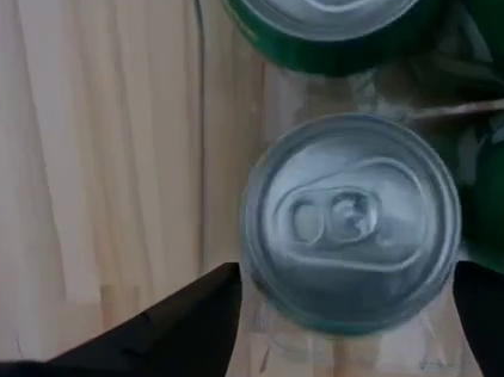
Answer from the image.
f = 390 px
How far apart are the fingertips and the green can at <323, 35>, in centimetres? Tell me briefly. Answer: Estimated at 7cm.
